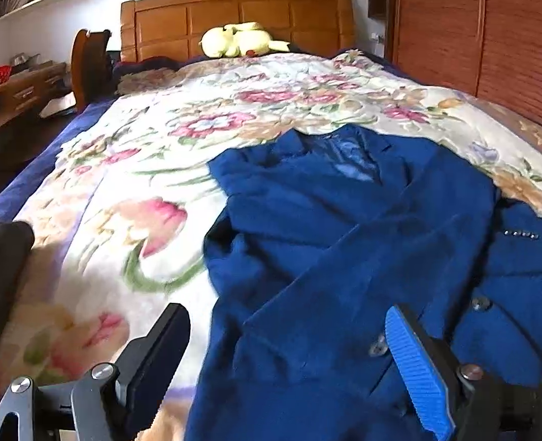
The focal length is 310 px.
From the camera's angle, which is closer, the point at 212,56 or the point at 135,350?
the point at 135,350

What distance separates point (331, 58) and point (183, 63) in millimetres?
794

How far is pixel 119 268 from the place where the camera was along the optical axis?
0.307 metres

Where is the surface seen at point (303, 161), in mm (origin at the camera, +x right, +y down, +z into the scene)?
(51, -94, 493)

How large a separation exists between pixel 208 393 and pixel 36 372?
0.161 meters

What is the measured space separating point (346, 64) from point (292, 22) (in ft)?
1.509

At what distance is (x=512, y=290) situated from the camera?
224 millimetres

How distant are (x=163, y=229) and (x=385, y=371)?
0.288m

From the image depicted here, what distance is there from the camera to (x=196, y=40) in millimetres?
1507

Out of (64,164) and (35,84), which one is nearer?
(64,164)

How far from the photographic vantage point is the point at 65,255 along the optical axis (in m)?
0.326

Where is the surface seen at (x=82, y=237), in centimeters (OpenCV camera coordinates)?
(-24.7, 2.0, 35.7)

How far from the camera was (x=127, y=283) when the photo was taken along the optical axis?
289 millimetres

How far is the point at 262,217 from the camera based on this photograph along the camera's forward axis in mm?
325

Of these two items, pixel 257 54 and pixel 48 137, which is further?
pixel 257 54

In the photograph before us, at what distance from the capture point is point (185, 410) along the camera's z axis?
0.168 meters

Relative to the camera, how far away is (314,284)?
251mm
